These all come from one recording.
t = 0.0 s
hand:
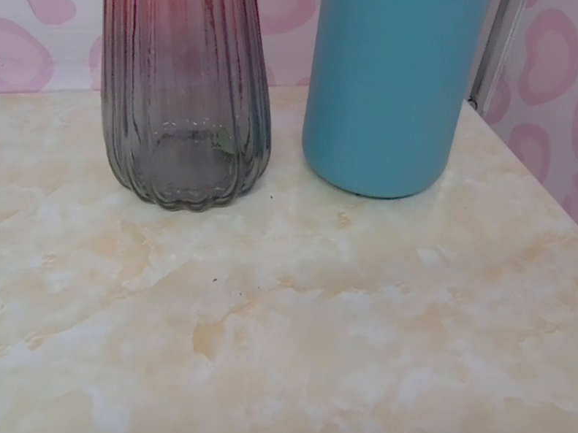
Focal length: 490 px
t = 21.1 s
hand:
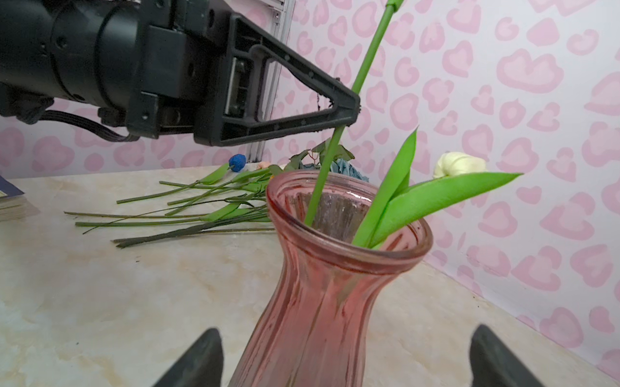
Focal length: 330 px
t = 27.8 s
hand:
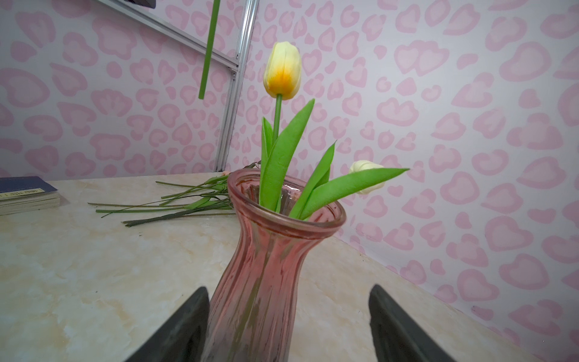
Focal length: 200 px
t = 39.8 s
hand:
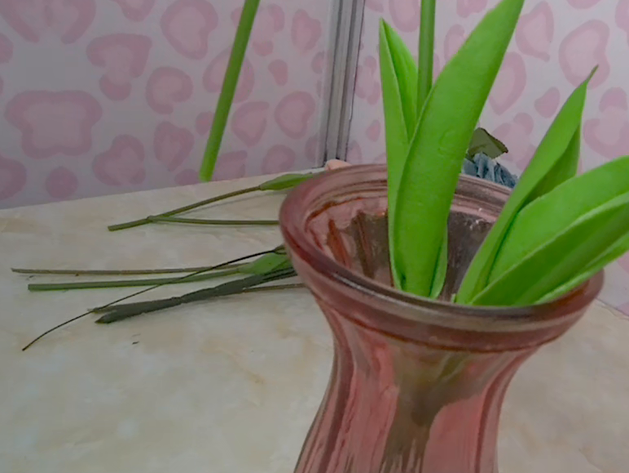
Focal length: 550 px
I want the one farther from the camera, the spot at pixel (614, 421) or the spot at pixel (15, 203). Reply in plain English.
The spot at pixel (15, 203).
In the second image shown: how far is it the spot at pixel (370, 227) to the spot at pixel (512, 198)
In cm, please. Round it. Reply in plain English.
approx 46 cm
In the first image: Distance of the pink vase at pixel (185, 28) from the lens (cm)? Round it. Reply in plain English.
24 cm, roughly.
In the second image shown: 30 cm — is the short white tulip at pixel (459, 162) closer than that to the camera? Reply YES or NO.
YES
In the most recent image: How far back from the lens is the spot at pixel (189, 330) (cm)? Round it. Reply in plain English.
It's about 49 cm away.
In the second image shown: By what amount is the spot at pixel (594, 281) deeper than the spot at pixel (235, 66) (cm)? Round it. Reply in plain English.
31 cm.
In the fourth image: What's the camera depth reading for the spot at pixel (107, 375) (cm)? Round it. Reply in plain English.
Roughly 44 cm.
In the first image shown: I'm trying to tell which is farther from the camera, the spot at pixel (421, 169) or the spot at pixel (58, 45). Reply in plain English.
Probably the spot at pixel (58, 45).
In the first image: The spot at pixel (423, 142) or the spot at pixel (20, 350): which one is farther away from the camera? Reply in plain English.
The spot at pixel (423, 142) is further away.
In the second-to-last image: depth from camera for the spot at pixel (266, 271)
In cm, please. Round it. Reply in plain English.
Approximately 15 cm.
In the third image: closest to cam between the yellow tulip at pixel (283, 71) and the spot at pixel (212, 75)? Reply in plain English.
Going with the yellow tulip at pixel (283, 71).
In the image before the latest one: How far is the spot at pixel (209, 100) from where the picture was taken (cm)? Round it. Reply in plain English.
Close to 77 cm.
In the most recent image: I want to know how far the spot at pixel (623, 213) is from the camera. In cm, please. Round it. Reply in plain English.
Depth: 12 cm.
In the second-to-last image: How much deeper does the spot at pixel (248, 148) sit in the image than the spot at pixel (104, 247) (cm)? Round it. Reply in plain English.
50 cm, approximately.
